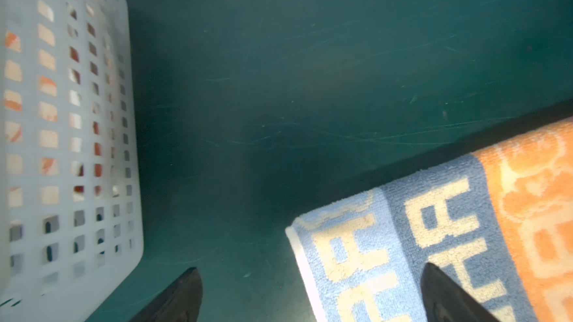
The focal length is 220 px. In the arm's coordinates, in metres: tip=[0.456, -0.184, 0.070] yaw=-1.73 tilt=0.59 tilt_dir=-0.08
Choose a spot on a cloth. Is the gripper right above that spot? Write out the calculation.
Cloth: at (474, 238)
Where the gripper would land: (311, 231)
Error right in the image: about 0.101 m
Error up in the image: about -0.003 m
Image right, in the arm's axes = (cos(yaw), sin(yaw)) = (cos(-1.73), sin(-1.73)) = (-0.159, -0.987)
Image up, in the arm's axes = (-sin(yaw), cos(yaw)) = (0.987, -0.159)
Move = error right * image right + error up * image up = 0.101 * (-0.159, -0.987) + (-0.003) * (0.987, -0.159) = (-0.019, -0.099) m
Target = tip + move = (0.456, -0.184) + (-0.019, -0.099) = (0.437, -0.283) m
Length of the move = sqrt((-0.019)^2 + (-0.099)^2) = 0.101 m
Lined up (within 0.02 m)? 0.101 >= 0.02, so no
